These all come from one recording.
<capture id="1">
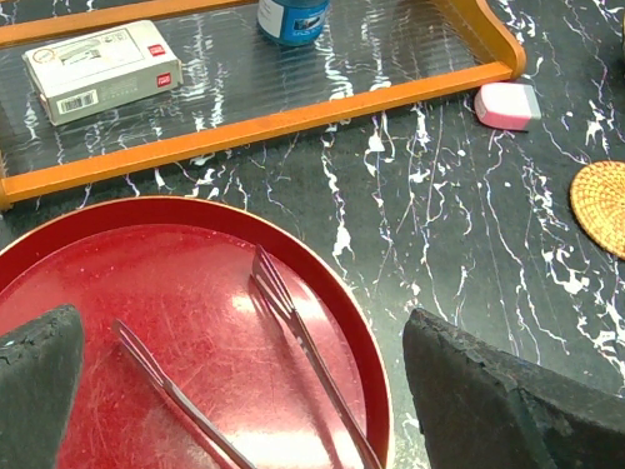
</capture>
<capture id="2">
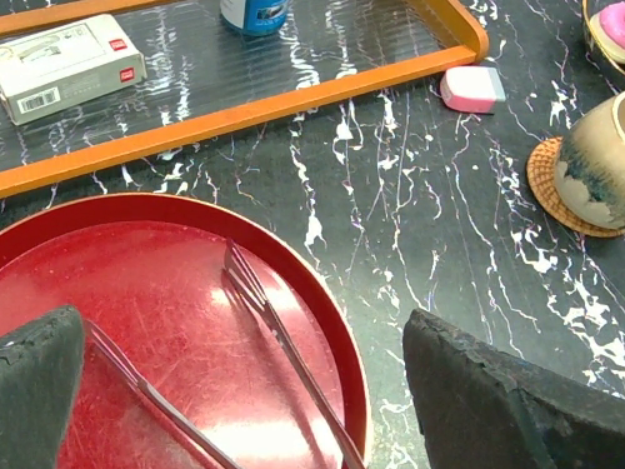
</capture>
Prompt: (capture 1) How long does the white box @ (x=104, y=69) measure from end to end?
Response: 11.1 centimetres

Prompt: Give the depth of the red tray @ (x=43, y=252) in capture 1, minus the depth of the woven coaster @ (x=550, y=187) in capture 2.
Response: -7.8 centimetres

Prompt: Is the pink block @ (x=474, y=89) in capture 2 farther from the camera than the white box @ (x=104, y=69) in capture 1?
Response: Yes

